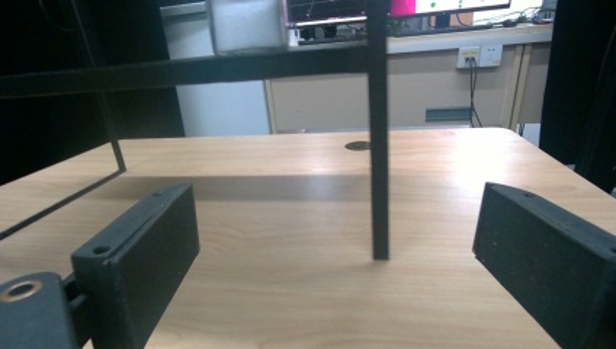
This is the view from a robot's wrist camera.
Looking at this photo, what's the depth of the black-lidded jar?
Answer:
no black-lidded jar visible
